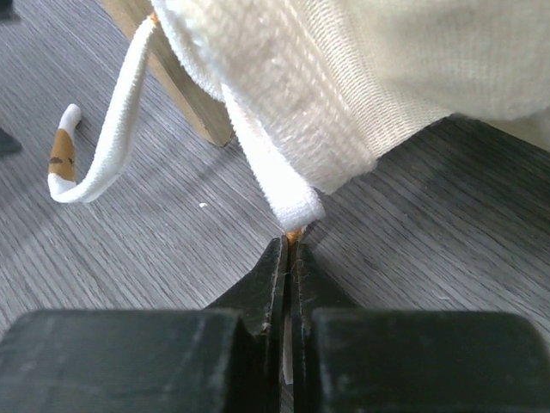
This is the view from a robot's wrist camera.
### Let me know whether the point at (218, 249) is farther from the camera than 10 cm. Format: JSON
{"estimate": true}

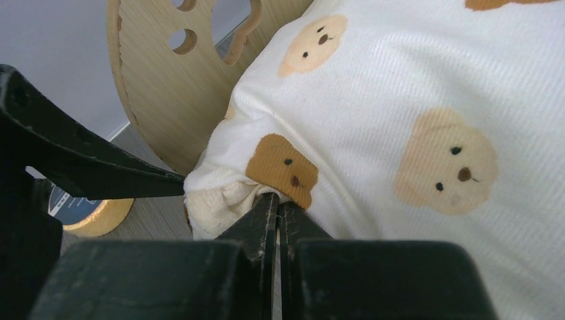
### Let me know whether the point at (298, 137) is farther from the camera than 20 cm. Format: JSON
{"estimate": false}

